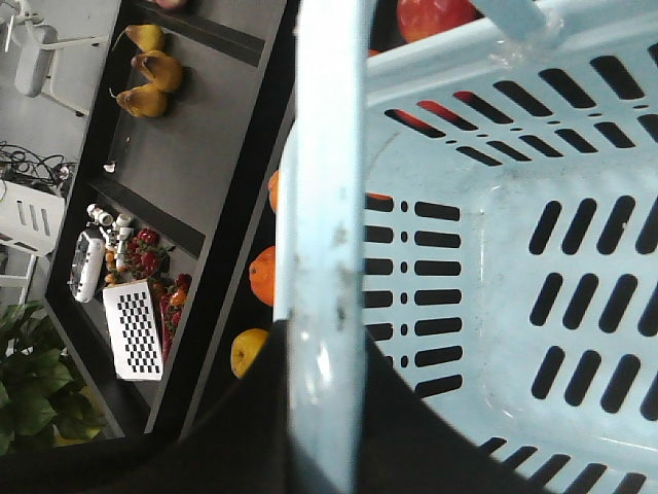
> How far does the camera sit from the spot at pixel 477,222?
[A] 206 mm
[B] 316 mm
[B]
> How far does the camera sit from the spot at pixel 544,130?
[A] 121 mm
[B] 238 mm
[B]
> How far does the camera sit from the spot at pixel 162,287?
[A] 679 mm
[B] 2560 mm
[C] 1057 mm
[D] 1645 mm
[C]
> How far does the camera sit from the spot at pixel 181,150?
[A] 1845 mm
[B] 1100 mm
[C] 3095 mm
[B]
